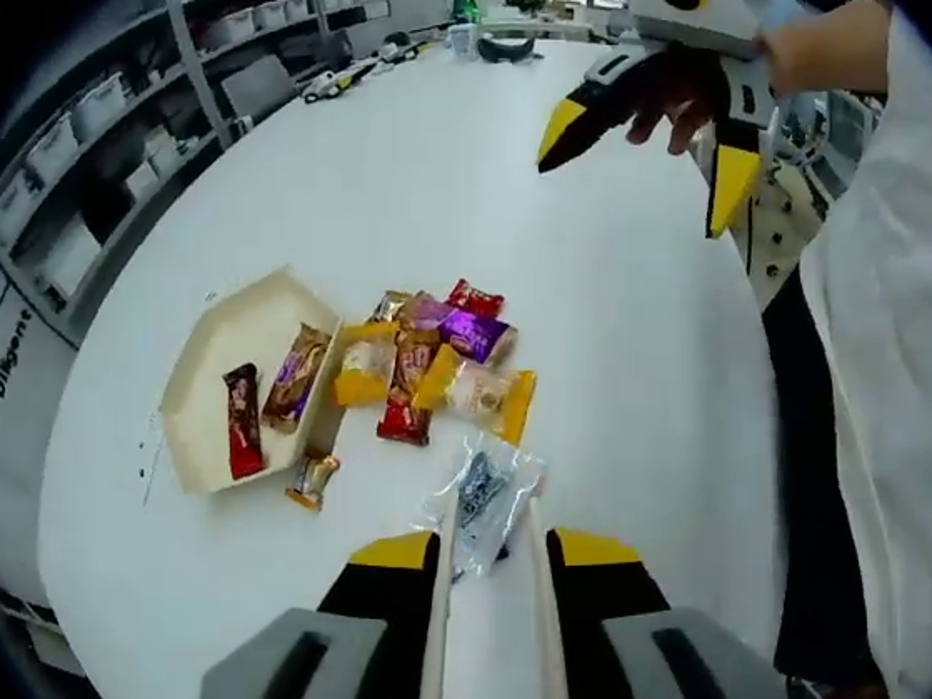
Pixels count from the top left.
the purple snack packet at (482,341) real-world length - 5 centimeters.
